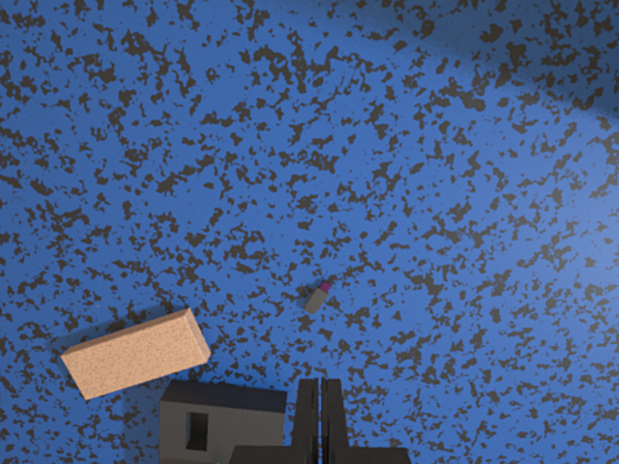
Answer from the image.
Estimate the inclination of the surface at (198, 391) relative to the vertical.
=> 0 deg.
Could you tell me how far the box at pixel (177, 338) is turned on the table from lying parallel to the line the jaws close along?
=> 19 deg.
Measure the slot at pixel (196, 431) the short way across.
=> 18 millimeters.
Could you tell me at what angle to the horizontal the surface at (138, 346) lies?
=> 0 deg.
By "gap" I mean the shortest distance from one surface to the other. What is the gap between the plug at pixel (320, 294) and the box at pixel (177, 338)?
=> 89 millimeters.
